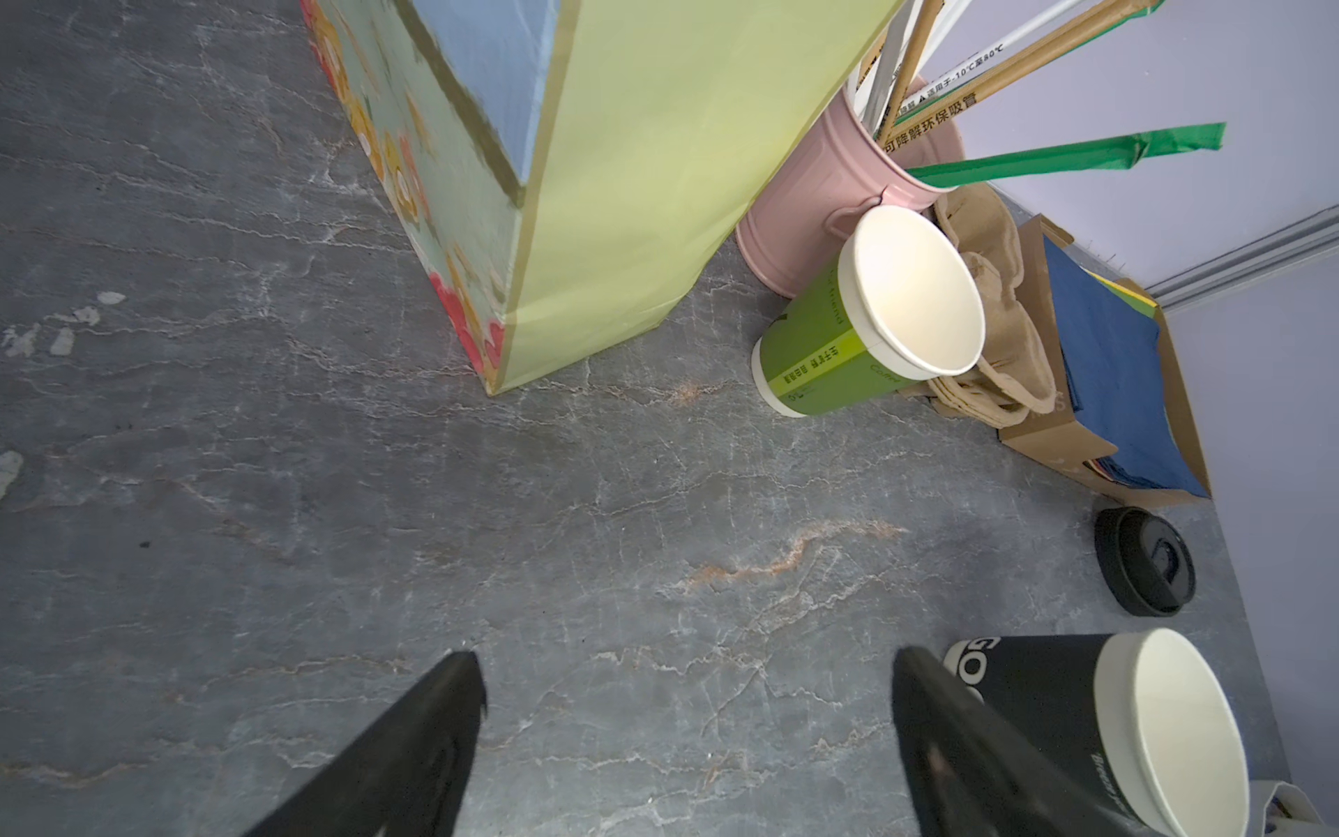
<question>If a ripple spread out evenly in all directions from the camera, which object would it pass second, the green paper cup or the black lid?</question>
<answer>the black lid</answer>
<question>Would the green paper cup lead if the black lid and the green paper cup got reeled in toward the camera together?</question>
<answer>yes</answer>
<question>If the black lid is handed over to where the green paper cup sits, which way does it travel in the image, right or left?</question>
<answer>left</answer>
<question>If the image is read out row by row starting from the top, is the green paper cup reached before the black lid?</question>
<answer>yes</answer>
<question>If the black lid had been mistakenly moved to exactly where the green paper cup is, which way would it need to go back in the image, right or left?</question>
<answer>right</answer>
